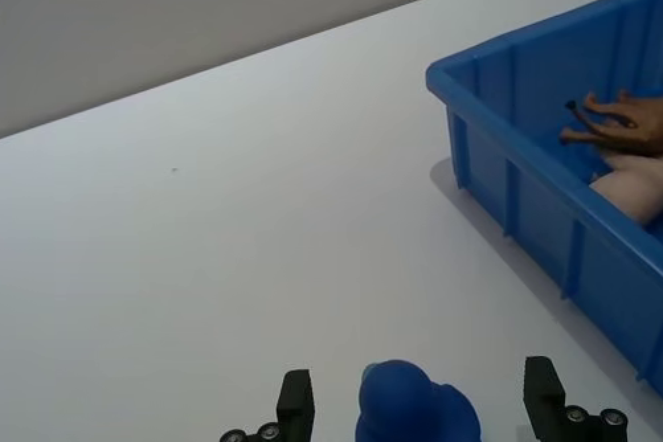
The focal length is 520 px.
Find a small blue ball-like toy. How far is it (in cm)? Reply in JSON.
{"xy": [417, 429], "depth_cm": 16.7}
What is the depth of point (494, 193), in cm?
26.5
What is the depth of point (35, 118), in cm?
43.1
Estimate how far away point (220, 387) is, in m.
0.232
